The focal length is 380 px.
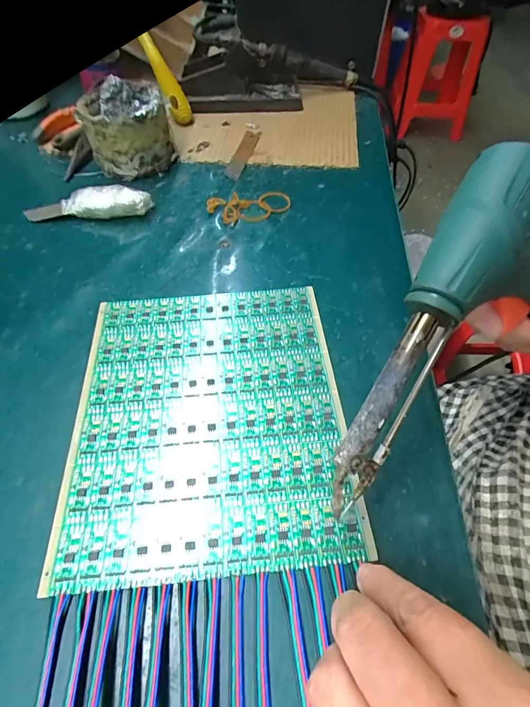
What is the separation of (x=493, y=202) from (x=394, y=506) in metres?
0.157

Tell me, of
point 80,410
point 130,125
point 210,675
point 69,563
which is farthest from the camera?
point 130,125

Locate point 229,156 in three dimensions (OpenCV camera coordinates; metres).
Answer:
(-0.039, -0.219, 0.425)

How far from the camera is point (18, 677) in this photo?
0.167 m

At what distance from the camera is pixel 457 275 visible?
0.171 m

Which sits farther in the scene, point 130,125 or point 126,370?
point 130,125

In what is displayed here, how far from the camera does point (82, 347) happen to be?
0.901 ft

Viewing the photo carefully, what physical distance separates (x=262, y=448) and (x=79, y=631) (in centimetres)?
12.2

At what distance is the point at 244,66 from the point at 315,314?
0.350 meters

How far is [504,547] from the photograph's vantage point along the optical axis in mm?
206

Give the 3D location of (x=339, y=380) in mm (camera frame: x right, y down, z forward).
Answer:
(50, 18, 254)

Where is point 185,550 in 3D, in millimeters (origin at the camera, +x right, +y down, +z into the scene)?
(-40, 100, 194)

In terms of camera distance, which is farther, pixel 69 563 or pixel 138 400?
pixel 138 400

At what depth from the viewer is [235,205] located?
0.363 m

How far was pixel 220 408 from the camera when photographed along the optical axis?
24.1 cm

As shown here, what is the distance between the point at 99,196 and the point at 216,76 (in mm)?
239

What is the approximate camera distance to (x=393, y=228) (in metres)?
0.342

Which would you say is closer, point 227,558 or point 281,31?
point 227,558

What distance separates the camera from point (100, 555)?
0.193 m

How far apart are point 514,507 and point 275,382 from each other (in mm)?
155

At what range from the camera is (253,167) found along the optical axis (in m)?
0.408

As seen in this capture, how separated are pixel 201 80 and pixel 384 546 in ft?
1.775

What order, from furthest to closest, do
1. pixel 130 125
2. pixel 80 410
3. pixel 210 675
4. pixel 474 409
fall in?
1. pixel 130 125
2. pixel 474 409
3. pixel 80 410
4. pixel 210 675
